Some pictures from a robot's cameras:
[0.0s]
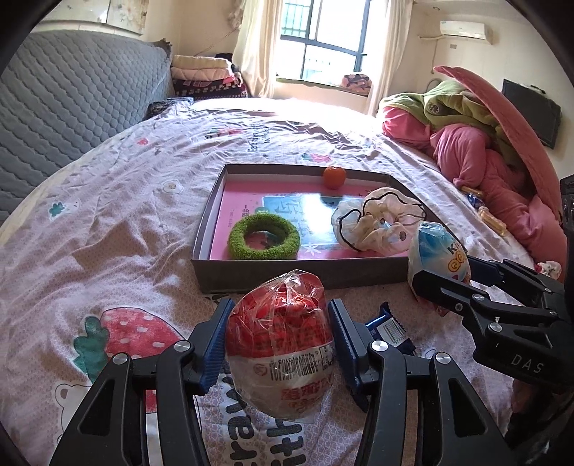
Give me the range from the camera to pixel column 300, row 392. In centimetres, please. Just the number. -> 7.5
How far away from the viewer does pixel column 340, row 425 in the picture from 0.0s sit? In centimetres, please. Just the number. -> 10.7
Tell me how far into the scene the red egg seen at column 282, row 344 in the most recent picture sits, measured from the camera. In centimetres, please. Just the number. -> 8.1
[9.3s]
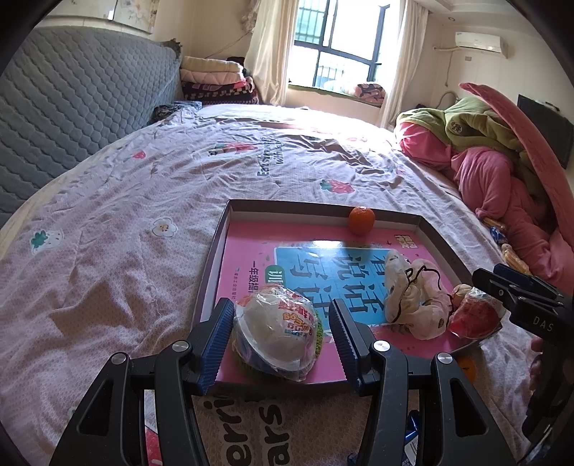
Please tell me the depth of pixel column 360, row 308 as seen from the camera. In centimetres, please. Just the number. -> 19.6
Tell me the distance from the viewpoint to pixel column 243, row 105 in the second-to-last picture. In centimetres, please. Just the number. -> 102.2
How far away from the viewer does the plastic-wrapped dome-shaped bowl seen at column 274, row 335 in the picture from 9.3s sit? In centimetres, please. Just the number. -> 10.1
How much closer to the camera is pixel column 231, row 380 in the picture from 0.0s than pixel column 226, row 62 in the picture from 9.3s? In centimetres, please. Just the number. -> 112.7
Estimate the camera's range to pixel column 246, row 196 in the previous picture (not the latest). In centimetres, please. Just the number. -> 31.0
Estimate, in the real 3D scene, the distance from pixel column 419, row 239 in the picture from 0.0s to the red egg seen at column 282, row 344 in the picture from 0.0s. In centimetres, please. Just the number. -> 11.7
